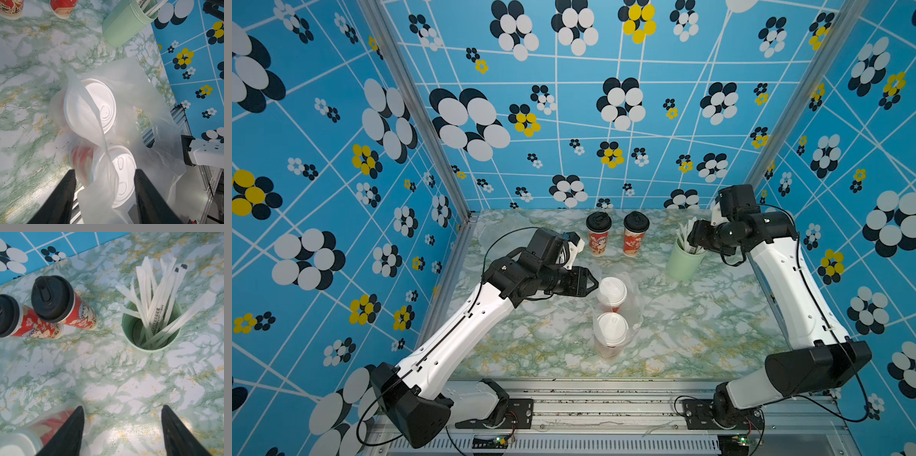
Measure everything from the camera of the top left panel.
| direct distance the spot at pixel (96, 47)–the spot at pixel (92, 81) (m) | 0.268 |
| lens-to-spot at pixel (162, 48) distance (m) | 0.688 |
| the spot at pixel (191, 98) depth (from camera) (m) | 0.694 |
